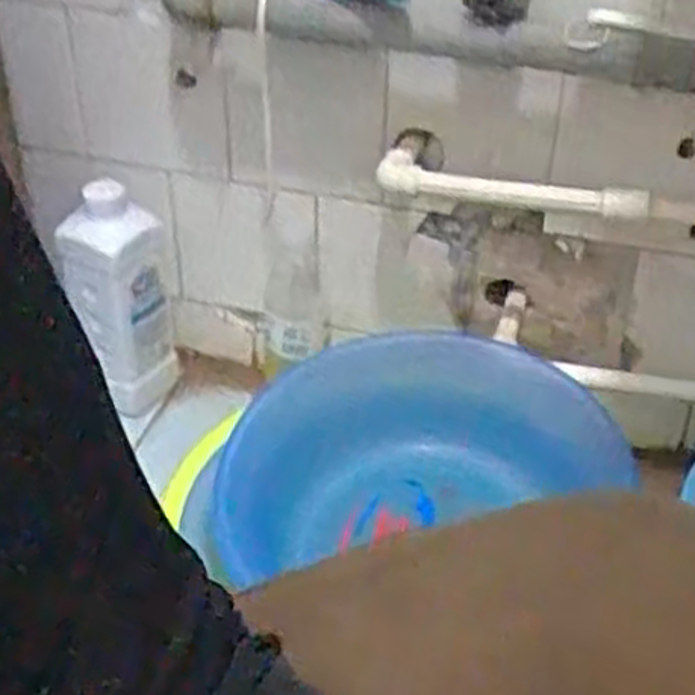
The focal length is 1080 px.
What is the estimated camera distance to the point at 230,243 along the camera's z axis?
1.067m

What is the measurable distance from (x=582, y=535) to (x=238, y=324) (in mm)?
771

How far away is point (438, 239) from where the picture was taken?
1003mm

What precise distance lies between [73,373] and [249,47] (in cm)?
66.0

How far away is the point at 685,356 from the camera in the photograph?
102.6 cm

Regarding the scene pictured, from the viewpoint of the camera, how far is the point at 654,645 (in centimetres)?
37.0

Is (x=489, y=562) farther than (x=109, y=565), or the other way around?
(x=489, y=562)

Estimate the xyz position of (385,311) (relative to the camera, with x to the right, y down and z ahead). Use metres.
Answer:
(0.037, -0.036, 1.058)

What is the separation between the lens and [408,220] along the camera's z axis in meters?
0.998

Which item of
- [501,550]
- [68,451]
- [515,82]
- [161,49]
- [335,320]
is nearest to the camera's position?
[68,451]

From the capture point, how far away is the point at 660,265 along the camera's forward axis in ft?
3.181

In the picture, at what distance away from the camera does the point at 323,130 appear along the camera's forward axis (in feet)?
3.117

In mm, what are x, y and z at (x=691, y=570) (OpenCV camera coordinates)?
(119, 77, 371)

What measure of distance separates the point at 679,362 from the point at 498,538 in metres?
0.691

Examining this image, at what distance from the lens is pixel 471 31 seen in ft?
2.747

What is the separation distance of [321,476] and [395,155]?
0.930ft

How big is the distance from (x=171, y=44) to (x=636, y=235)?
43.9 centimetres

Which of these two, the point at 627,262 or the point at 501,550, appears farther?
the point at 627,262

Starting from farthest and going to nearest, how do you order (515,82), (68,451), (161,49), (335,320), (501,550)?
1. (335,320)
2. (161,49)
3. (515,82)
4. (501,550)
5. (68,451)

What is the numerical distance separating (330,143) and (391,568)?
61.2 centimetres

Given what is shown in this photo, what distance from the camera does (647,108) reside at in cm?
86.4

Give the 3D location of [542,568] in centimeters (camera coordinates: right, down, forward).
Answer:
(7.1, 8.0, 38.8)

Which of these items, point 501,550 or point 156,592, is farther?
point 501,550
